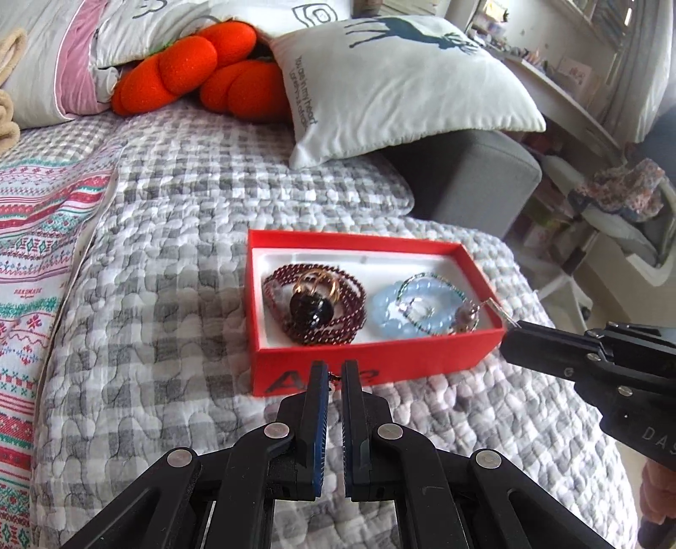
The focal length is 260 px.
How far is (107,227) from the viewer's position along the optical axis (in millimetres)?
247

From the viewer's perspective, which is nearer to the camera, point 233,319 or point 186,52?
point 233,319

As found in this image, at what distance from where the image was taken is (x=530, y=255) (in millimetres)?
1162

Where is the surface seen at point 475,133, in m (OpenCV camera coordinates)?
(0.192, -0.212, 0.373)

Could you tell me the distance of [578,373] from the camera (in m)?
0.10

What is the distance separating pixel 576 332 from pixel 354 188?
99.3cm

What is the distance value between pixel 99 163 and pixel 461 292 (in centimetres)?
47.9

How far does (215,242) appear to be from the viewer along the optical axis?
0.26 m

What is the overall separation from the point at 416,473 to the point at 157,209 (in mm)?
323

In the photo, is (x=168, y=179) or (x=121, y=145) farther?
(x=121, y=145)

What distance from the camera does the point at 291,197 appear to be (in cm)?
38.4

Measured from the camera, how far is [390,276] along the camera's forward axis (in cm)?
23.5

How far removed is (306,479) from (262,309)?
12.4 centimetres

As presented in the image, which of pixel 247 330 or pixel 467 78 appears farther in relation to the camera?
pixel 467 78

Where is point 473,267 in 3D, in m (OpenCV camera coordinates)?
(0.112, -0.014, 0.243)

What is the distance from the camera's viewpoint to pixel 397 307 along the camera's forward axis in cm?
20.6

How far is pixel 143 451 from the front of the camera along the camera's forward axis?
131 millimetres
